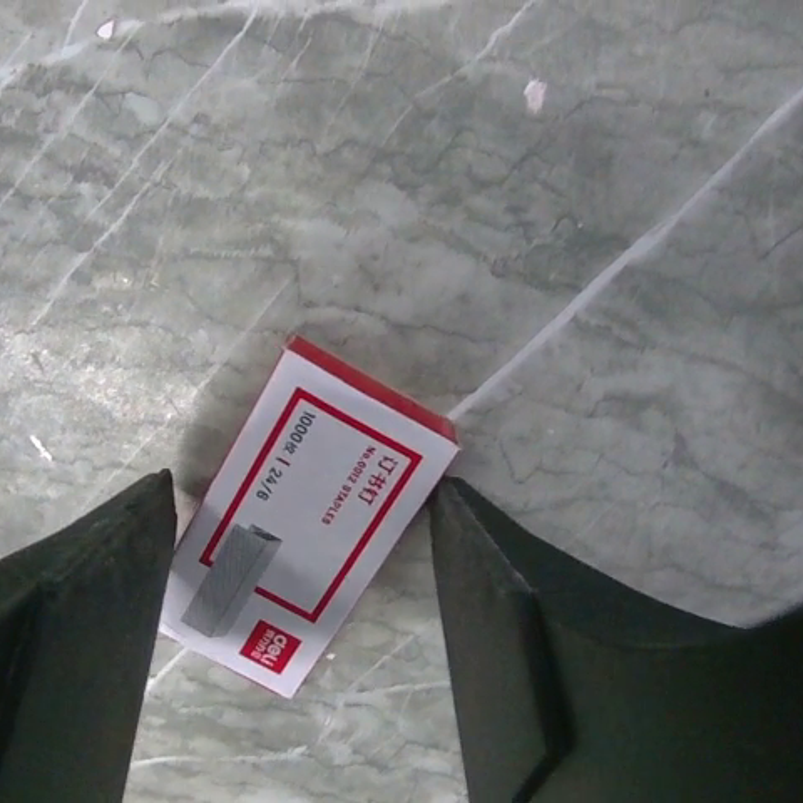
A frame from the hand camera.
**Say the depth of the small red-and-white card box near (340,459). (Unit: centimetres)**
13.7 cm

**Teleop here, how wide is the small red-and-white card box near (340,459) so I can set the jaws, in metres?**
0.037 m

